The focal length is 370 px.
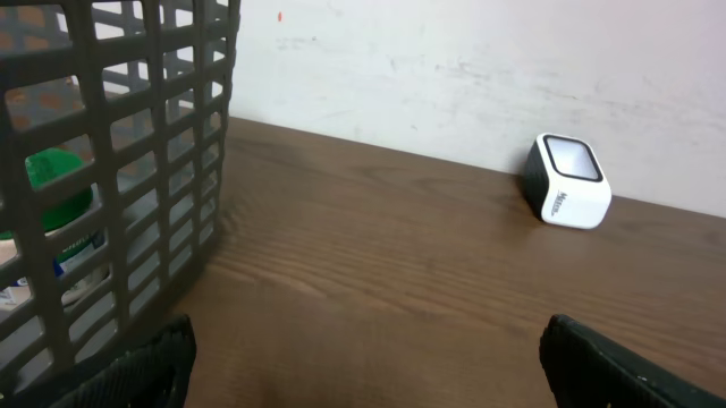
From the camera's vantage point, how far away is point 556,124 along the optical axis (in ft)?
1.857

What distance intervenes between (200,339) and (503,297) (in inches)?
10.59

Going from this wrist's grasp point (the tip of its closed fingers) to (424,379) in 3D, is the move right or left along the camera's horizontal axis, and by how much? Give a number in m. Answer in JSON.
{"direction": "right", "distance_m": 0.045}

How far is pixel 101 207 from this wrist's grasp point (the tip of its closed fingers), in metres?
0.120

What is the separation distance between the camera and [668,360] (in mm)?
323

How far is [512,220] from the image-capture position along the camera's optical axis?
1.581 feet

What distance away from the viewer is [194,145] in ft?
0.654

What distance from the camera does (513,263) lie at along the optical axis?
15.92 inches

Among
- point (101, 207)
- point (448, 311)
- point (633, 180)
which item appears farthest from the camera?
point (633, 180)

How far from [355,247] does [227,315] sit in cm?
14.3

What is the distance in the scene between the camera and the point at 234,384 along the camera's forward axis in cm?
24.2

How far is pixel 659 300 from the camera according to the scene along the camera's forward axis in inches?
15.37

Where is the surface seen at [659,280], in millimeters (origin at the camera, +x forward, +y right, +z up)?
(422, 341, -89)

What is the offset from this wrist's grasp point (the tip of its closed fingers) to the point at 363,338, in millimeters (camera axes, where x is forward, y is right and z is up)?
(195, -1, -72)

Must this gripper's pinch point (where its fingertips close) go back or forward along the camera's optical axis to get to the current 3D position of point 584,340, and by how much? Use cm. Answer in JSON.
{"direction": "back", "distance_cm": 1.8}

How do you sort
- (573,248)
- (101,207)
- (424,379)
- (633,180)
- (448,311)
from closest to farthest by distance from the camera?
(101,207)
(424,379)
(448,311)
(573,248)
(633,180)

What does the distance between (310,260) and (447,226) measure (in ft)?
0.588

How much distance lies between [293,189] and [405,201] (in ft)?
0.471

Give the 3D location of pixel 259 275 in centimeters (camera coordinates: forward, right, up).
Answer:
(32.7, -9.4, -6.4)

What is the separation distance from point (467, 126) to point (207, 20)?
0.476 meters

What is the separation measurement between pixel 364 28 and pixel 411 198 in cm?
25.8

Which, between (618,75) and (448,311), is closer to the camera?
(448,311)

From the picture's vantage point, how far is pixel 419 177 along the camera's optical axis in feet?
1.776

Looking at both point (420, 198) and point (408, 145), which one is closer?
point (420, 198)

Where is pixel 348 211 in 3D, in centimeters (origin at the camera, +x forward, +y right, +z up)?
(43.6, -2.0, -0.9)

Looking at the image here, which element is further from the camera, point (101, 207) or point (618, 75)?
point (618, 75)

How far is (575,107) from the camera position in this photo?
1.803 feet
